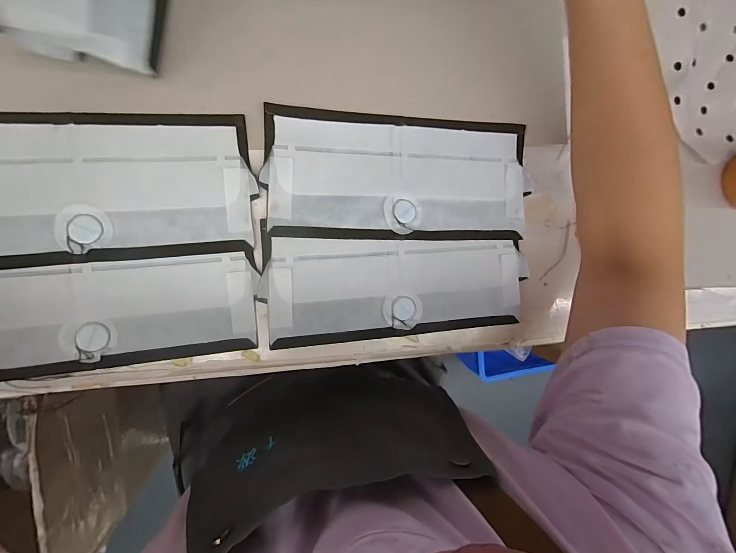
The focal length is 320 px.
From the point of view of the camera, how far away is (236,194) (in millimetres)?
261

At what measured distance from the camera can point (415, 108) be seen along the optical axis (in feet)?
0.945

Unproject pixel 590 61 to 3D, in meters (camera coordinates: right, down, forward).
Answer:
(0.159, -0.154, 0.232)

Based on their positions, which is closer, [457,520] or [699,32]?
[457,520]

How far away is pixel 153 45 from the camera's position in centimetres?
21.3

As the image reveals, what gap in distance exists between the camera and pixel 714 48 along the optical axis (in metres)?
0.362

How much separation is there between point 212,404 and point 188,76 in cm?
40.2

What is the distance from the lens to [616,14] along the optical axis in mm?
211

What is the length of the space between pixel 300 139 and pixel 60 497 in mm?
426

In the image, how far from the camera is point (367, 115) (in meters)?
0.279

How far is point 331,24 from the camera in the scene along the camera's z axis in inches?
10.46

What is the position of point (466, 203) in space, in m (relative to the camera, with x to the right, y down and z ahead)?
(0.091, -0.068, 0.299)

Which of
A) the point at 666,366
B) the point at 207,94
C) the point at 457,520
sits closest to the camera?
the point at 457,520

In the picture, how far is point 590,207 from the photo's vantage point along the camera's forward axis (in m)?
0.273

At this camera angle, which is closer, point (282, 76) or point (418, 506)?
point (418, 506)

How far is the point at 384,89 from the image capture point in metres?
0.281

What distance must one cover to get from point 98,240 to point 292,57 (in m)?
0.205

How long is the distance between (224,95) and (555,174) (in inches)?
12.84

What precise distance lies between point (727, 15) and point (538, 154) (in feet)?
0.891

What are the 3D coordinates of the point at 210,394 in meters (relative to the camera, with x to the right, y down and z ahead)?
(-0.223, 0.167, 0.459)

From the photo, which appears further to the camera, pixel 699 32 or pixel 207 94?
pixel 699 32

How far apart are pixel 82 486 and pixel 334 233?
40.1cm

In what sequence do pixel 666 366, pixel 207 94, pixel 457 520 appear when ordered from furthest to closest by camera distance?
pixel 207 94 → pixel 666 366 → pixel 457 520
